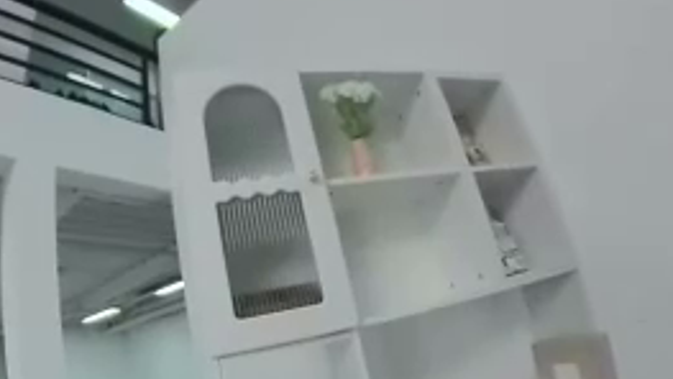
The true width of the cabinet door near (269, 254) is 31.8 cm.
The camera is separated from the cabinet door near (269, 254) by 77.5 cm.
